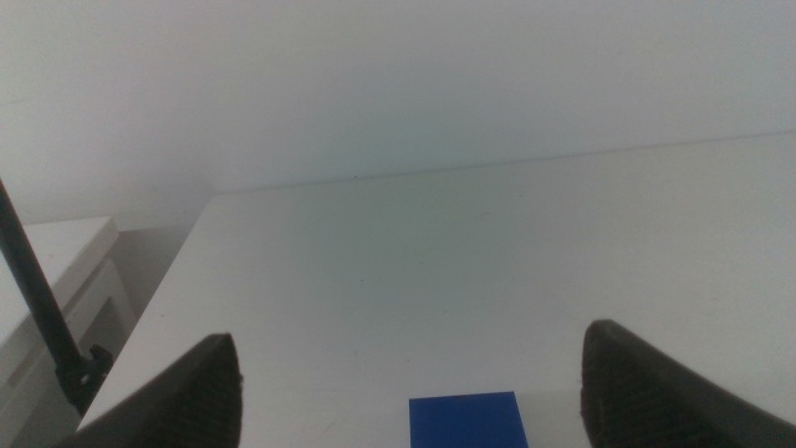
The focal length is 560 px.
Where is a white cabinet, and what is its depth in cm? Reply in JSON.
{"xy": [62, 269], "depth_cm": 53.1}
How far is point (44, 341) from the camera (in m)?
0.463
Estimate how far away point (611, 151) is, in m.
0.617
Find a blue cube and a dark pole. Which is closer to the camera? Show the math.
Blue cube: pixel (469, 421), depth ≈ 25.6 cm
Dark pole: pixel (45, 310), depth ≈ 45.5 cm
Depths: 25.6 < 45.5
Closer to the camera: blue cube
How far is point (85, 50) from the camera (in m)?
0.559
